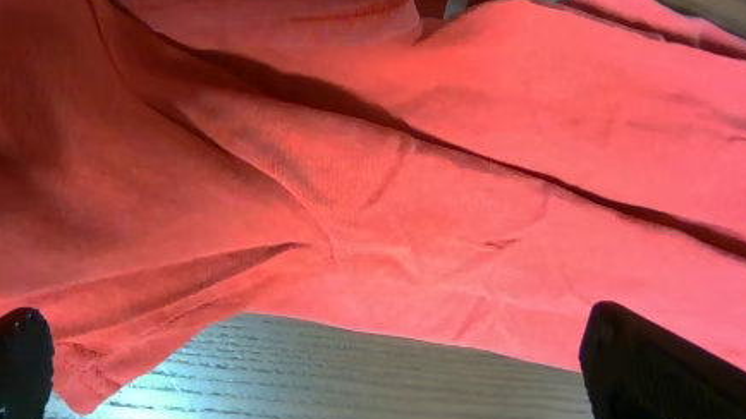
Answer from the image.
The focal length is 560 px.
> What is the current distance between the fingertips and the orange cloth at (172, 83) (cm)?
10.0 cm
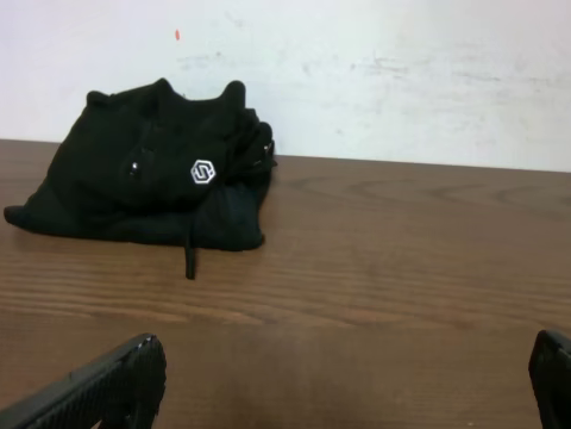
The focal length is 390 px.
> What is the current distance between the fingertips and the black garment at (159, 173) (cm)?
30.5 cm
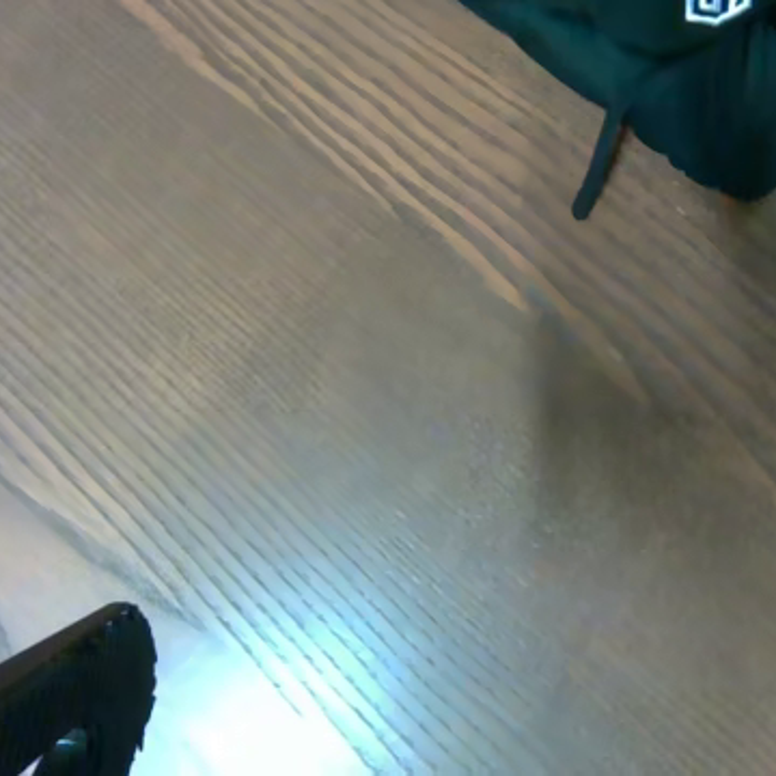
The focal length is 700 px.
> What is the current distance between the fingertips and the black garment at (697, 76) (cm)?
23.6 cm
